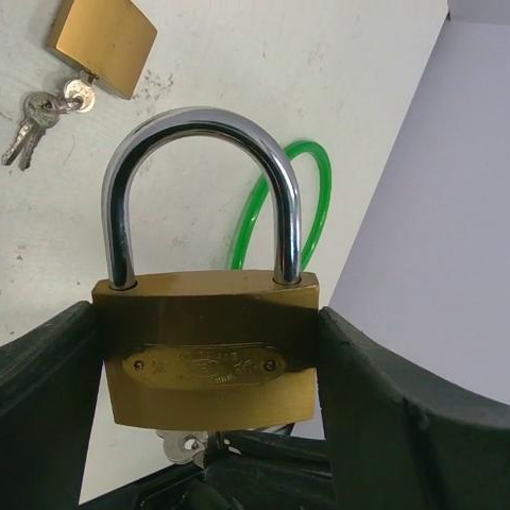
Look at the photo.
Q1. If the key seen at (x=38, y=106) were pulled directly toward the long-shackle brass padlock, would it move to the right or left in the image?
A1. right

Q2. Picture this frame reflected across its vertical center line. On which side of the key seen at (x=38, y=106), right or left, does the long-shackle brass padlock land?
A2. left

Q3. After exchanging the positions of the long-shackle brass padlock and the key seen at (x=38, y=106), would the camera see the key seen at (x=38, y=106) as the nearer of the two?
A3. yes

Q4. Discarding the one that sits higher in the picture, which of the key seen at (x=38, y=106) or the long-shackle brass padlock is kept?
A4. the long-shackle brass padlock

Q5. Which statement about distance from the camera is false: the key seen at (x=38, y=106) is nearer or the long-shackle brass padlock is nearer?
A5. the key is nearer

